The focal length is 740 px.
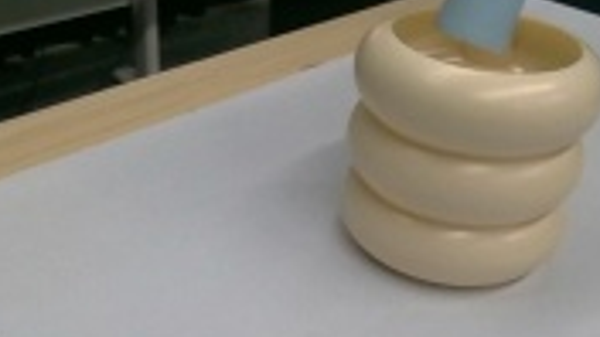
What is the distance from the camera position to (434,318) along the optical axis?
0.312 metres

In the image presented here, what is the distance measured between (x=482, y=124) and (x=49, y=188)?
219 mm

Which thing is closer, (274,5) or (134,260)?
(134,260)

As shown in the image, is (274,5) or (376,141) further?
(274,5)

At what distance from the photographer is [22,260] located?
12.75 inches

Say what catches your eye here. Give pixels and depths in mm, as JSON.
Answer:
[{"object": "holder", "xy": [472, 148], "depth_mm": 290}]

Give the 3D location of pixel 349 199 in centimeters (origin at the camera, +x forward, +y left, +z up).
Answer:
(34.2, -2.2, -1.5)

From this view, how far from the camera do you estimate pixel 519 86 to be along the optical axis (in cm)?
28.4

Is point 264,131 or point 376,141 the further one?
point 264,131

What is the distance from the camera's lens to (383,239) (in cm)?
32.4

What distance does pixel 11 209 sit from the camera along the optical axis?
35.8cm

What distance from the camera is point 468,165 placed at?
0.969ft

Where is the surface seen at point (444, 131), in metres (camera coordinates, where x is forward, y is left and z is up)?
(0.288, -0.055, 0.014)

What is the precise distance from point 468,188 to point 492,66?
3.13 inches

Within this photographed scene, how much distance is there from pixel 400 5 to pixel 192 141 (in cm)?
37.3

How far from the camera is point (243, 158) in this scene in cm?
41.6

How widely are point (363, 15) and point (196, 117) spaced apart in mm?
297

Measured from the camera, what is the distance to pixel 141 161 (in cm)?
40.5
